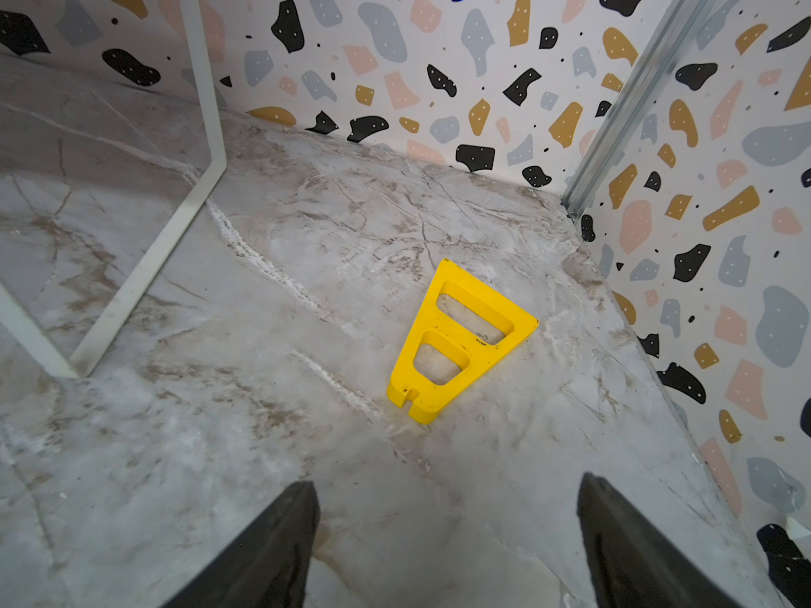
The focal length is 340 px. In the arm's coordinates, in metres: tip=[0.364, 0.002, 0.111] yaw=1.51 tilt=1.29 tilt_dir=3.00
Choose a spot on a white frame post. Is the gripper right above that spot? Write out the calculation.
White frame post: at (45, 355)
Where the gripper would land: (393, 572)
Error right in the picture ≈ -0.171 m
Error up in the picture ≈ 0.059 m
Picture right, in the arm's axes = (cos(yaw), sin(yaw)) = (cos(1.51), sin(1.51)) = (0.061, 0.998)
Picture up, in the arm's axes = (-sin(yaw), cos(yaw)) = (-0.998, 0.061)
Move = error right × picture right + error up × picture up = -0.171 × (0.061, 0.998) + 0.059 × (-0.998, 0.061) = (-0.069, -0.167) m
New position = tip + move = (0.364, 0.002) + (-0.069, -0.167) = (0.295, -0.165) m
Distance to move = √((-0.069)² + (-0.167)²) = 0.181 m
Lined up (within 0.02 m)? 0.181 ≥ 0.02, so no
